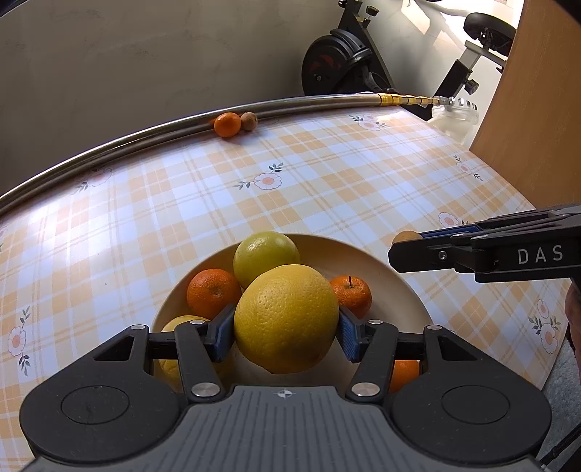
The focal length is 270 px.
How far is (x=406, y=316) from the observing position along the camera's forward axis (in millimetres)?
187

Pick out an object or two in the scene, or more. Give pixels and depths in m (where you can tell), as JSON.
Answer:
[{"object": "exercise bike", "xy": [345, 65], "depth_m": 0.960}, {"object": "checked tablecloth", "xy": [145, 218], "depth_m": 0.252}, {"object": "long metal pole", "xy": [109, 149], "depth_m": 0.302}, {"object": "wooden panel", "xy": [537, 109]}, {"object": "beige bowl", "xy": [390, 296], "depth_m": 0.198}, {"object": "large yellow lemon", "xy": [287, 320], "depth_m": 0.107}]

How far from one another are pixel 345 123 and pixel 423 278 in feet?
0.963

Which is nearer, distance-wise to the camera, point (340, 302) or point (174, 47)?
point (340, 302)

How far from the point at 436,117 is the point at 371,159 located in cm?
48.2

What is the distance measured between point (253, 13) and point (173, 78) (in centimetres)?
51.1

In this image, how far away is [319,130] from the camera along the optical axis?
0.385 metres

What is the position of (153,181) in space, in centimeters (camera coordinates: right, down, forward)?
(-15.6, -7.6, 28.9)

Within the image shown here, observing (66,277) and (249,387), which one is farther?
(66,277)

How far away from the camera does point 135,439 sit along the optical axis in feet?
0.127

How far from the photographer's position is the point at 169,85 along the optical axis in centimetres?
106.2

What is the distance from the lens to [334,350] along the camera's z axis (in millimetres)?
182

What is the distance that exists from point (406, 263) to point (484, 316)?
0.480 feet

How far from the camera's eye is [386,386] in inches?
2.40

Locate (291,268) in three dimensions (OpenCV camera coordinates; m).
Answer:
(0.003, 0.011, 0.125)

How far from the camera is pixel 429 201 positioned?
0.301m

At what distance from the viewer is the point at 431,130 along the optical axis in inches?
17.50
